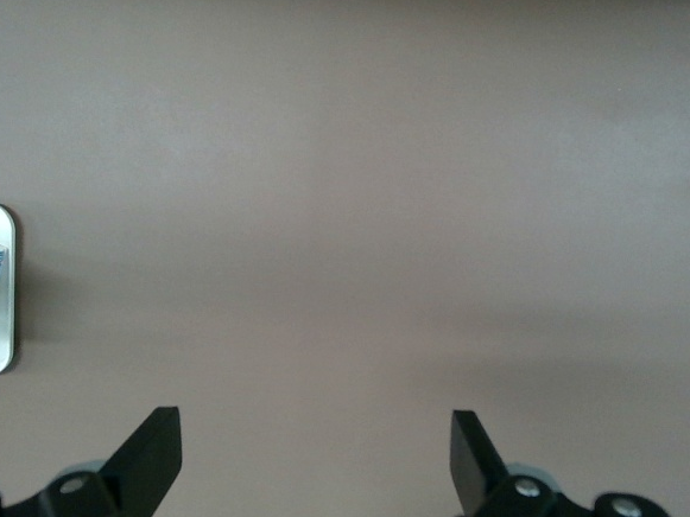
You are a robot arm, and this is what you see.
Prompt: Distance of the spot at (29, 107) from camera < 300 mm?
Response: no

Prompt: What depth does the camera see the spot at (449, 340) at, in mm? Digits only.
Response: 573

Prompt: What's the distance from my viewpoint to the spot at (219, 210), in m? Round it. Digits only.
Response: 0.56

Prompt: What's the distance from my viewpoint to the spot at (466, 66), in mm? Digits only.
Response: 533

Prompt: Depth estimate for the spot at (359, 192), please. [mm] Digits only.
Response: 554

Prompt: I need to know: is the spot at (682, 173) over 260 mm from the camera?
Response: yes

